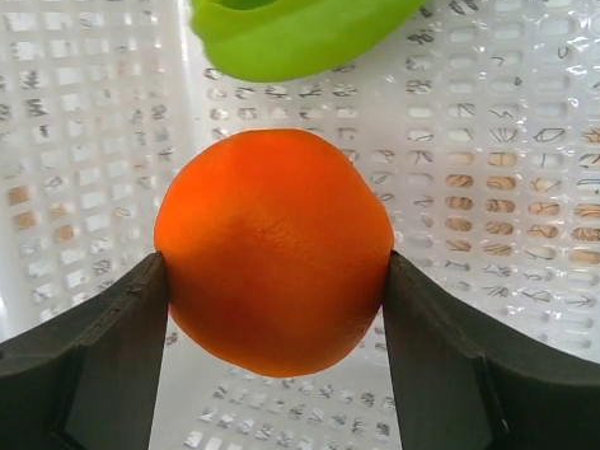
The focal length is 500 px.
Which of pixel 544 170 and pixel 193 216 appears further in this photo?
pixel 544 170

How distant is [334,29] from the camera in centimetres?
16.1

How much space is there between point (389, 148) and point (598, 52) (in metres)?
0.08

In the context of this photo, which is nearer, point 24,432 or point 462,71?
point 24,432

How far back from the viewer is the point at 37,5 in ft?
0.58

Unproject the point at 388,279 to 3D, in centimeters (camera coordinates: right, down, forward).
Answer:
(2.4, 1.5, 13.8)

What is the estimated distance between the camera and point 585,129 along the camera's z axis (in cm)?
18.1

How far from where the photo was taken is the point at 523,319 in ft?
0.71

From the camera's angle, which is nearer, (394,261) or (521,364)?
(521,364)

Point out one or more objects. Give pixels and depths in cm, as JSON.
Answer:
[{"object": "orange ball", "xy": [273, 253], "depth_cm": 12.4}]

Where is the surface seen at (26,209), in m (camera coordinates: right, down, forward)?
(-0.106, -0.006, 0.188)

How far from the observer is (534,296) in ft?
0.69

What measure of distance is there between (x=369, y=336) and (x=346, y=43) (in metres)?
0.14

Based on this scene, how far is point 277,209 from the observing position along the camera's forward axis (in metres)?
0.12

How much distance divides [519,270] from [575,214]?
0.104ft

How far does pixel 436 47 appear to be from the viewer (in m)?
0.19

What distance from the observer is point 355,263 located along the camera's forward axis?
0.13 metres

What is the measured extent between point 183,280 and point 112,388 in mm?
42
